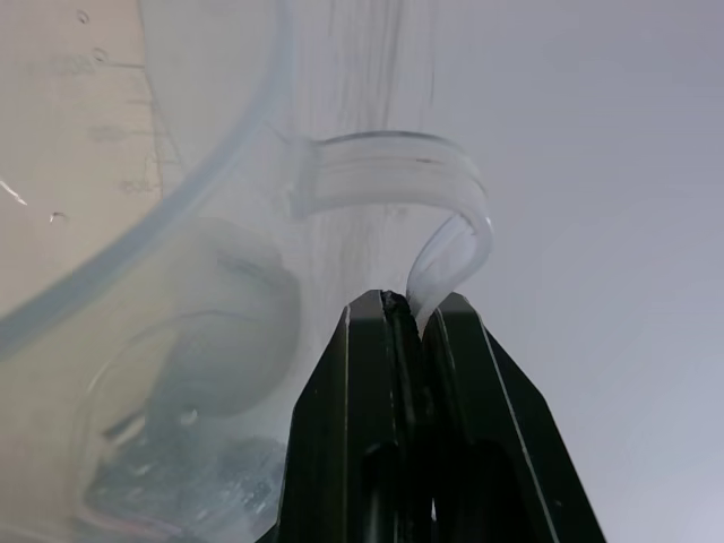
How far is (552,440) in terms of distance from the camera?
0.061 meters

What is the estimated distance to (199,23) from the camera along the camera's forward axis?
126 mm

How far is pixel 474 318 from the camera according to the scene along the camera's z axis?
75 millimetres

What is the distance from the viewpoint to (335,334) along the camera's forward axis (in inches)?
2.84

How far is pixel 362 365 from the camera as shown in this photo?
65mm

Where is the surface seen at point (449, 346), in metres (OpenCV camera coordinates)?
(0.013, 0.012, 0.067)

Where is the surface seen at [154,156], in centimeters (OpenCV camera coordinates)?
(-7.6, -4.1, 16.1)

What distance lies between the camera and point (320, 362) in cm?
7.8

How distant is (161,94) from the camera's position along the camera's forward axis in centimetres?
14.2

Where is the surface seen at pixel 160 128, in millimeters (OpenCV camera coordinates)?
(-70, -49, 153)

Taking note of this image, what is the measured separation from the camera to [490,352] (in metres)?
0.069

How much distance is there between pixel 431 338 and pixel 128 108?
127 millimetres

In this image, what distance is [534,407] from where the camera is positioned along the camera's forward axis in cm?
6.3
